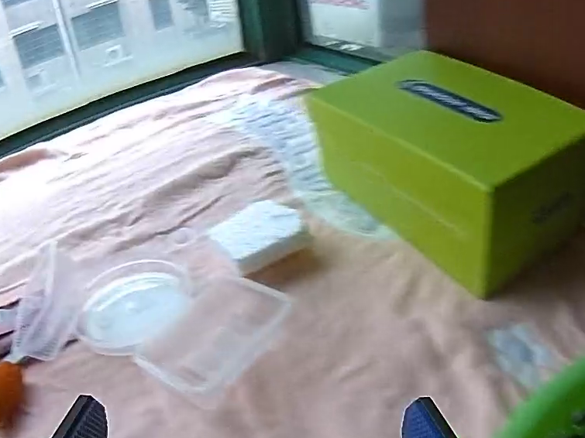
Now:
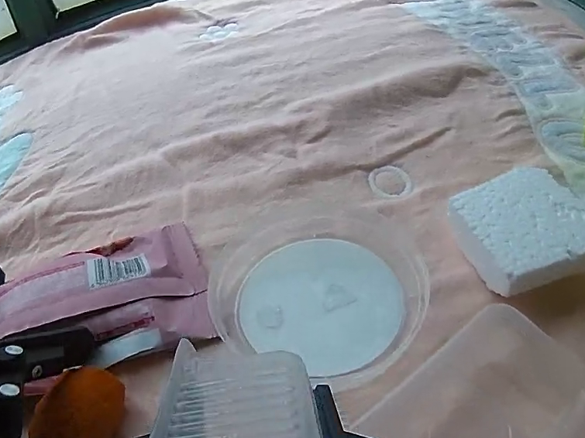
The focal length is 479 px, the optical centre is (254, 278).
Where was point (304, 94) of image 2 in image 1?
[129, 195]
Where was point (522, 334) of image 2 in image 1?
[261, 296]
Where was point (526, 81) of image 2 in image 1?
[290, 149]
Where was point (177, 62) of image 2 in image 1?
[45, 189]
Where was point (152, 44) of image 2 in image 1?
[27, 178]
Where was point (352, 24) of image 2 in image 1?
[167, 140]
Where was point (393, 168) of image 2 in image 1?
[183, 228]
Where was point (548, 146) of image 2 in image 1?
[297, 188]
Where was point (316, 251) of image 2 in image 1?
[132, 283]
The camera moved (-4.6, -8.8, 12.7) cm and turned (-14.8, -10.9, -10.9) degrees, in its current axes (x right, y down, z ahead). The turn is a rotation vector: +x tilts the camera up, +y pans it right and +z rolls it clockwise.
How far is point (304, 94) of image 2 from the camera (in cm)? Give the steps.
Match in image 1: (129, 195)
Lens distortion: too large to triangulate
Depth: about 32.1 cm
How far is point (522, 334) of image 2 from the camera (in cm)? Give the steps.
Match in image 1: (261, 296)
Lens distortion: too large to triangulate
Depth: about 18.3 cm
